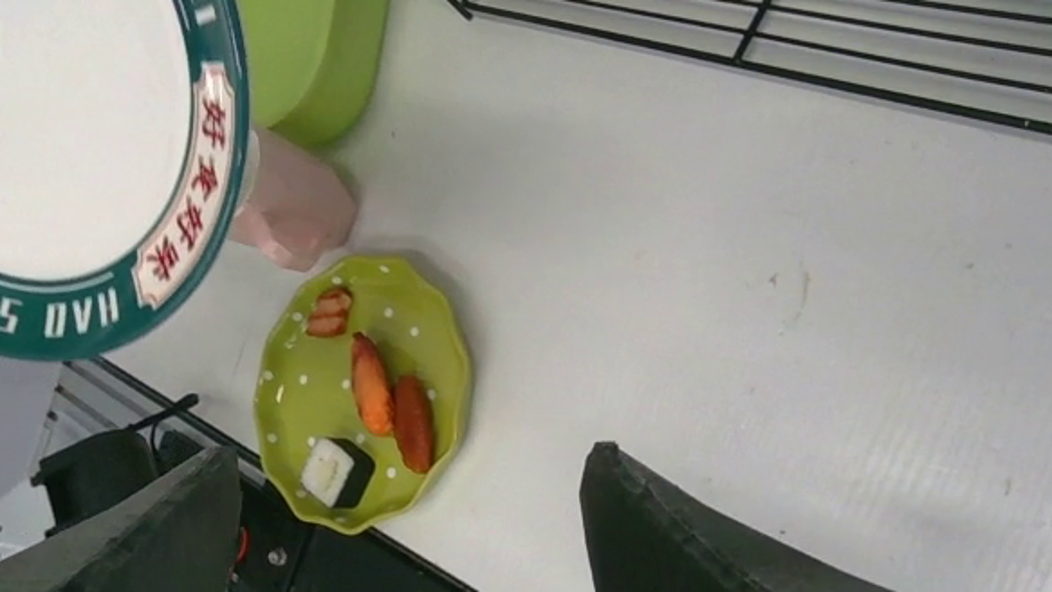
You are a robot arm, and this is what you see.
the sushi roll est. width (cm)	4.6
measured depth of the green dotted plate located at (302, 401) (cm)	59.6
